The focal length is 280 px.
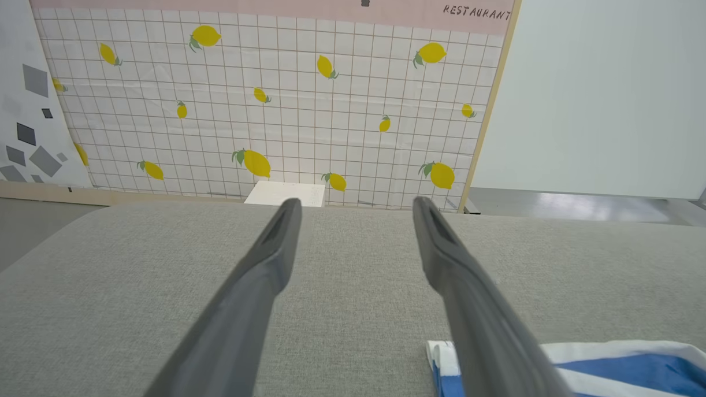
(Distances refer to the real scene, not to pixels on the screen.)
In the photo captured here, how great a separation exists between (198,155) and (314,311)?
79.1 centimetres

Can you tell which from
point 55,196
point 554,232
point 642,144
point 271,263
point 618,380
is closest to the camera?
point 271,263

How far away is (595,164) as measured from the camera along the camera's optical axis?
1.075 meters

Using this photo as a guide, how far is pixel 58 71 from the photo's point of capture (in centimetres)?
70.7

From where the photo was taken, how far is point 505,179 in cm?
109.8

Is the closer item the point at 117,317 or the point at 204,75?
the point at 117,317

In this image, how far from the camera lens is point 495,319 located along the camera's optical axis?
6.5cm

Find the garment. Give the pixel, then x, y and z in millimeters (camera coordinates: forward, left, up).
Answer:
(624, 371), at (201, -196, -125)

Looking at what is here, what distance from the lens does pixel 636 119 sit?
0.986 metres

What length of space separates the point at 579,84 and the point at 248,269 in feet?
3.988

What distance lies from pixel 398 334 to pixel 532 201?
1.165m

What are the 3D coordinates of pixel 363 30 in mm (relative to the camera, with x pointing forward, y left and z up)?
(693, -25, 425)

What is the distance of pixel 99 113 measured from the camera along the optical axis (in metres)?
0.773

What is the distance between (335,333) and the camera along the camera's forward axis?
0.225 meters

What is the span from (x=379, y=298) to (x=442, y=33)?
2.318 ft

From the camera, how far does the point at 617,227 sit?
424mm

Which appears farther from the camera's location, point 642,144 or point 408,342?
point 642,144

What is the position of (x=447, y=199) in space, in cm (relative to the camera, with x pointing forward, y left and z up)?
(95.0, -31.2, 0.0)
